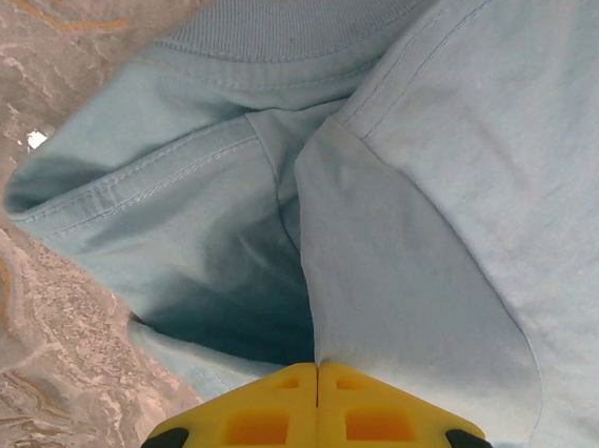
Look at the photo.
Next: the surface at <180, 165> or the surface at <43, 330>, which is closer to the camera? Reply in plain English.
The surface at <180, 165> is the nearer one.
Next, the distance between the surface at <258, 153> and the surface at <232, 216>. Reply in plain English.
Roughly 23 millimetres in a straight line.
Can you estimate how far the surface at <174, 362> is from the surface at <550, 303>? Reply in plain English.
About 163 millimetres, straight-line.
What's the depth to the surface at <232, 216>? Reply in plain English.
140 millimetres from the camera.
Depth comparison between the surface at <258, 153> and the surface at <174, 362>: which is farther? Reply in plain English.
The surface at <174, 362> is more distant.
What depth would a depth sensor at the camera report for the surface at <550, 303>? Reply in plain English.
Roughly 178 millimetres.
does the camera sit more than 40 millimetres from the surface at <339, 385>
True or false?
true
